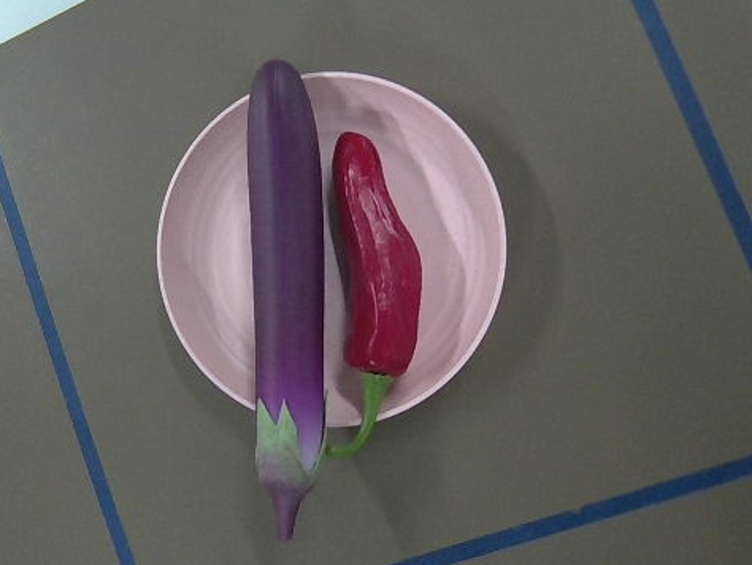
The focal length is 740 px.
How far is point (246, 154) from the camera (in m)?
0.43
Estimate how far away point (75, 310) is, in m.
0.47
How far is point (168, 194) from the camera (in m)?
0.44
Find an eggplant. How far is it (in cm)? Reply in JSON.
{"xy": [283, 154], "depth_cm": 40.4}
